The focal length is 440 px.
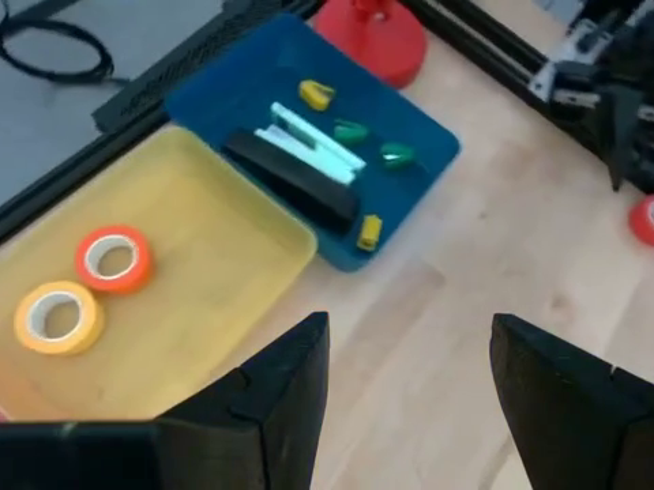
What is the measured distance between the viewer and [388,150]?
502 millimetres

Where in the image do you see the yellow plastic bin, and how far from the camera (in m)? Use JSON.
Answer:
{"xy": [206, 204], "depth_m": 0.473}

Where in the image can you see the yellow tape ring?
(59, 316)

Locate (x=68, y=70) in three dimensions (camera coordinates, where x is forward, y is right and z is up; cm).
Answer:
(146.1, -80.8, 55.2)

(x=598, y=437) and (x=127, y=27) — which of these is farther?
(x=127, y=27)

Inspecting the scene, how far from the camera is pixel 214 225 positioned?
466 millimetres

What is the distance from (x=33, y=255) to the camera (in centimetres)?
40.6

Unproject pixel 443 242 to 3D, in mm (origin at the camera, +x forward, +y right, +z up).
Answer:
(488, 132, 2)

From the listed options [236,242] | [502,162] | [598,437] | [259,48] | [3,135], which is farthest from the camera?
[3,135]

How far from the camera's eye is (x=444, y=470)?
0.40 metres

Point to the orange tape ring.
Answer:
[111, 259]

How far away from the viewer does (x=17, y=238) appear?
1.426 ft

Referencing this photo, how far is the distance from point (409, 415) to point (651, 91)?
347 mm

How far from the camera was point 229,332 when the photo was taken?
42.8 centimetres

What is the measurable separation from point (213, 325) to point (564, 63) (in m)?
0.39

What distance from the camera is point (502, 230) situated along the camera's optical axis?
50.3 centimetres

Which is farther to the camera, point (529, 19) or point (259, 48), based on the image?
point (529, 19)

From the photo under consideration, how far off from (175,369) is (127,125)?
0.843ft

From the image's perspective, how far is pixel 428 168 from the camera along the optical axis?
1.667 feet

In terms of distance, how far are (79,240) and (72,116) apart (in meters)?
1.17

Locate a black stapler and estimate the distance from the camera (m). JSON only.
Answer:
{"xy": [290, 177], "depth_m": 0.439}

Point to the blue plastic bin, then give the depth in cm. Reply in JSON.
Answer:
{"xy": [424, 129], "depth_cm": 48.1}
